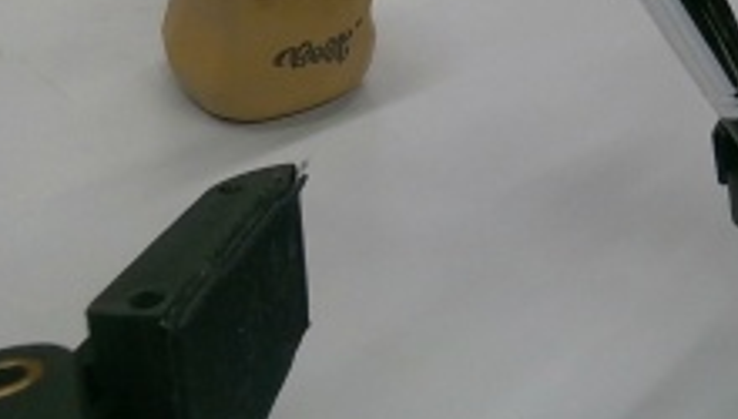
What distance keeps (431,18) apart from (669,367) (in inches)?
8.57

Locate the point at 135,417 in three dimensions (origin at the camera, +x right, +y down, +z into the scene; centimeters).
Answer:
(-2.1, 1.9, 7.2)

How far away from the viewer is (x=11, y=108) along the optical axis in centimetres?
29.7

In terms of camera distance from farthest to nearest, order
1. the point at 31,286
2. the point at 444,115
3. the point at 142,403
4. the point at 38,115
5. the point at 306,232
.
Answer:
1. the point at 444,115
2. the point at 38,115
3. the point at 306,232
4. the point at 31,286
5. the point at 142,403

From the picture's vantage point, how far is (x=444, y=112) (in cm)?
32.2

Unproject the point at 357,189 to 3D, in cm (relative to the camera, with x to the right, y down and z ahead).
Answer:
(-0.3, -0.8, 28.5)

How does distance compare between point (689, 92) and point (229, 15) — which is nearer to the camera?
point (229, 15)

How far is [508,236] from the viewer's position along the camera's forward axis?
10.78 inches

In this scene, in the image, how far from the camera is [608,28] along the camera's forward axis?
1.277ft

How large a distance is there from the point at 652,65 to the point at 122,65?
25.7cm

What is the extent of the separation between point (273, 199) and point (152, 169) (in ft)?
0.665

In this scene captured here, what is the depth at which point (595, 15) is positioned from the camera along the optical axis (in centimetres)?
39.7

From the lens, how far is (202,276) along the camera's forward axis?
7.5 cm

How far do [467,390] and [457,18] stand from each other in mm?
219

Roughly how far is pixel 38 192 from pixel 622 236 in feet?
0.697

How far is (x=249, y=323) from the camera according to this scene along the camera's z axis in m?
0.083

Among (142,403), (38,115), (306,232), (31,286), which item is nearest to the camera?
(142,403)

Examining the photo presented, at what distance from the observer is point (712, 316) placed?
0.837ft

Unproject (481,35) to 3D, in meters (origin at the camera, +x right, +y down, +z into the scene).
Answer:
(0.059, -0.090, 0.369)

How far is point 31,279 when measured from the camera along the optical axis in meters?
0.245

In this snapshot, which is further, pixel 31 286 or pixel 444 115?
pixel 444 115

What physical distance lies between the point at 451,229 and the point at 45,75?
0.176m

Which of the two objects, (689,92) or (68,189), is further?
(689,92)
